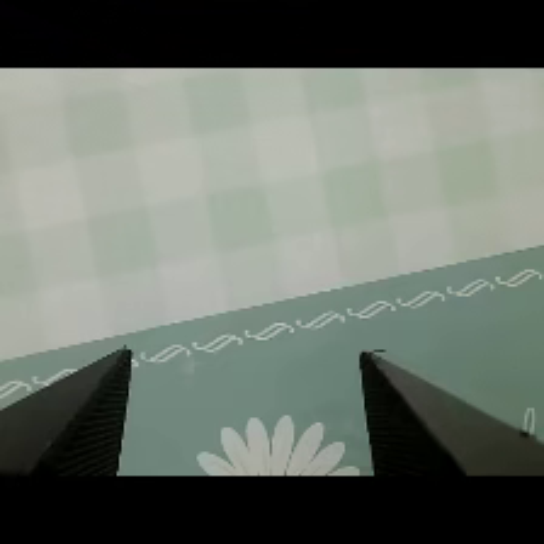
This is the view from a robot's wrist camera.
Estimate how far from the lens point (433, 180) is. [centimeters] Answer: around 39.8 cm
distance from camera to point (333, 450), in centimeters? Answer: around 39.4 cm
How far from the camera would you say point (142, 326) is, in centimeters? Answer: around 38.4 cm
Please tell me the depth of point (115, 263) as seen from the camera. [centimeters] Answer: around 38.2 cm
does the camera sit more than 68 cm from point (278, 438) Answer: no
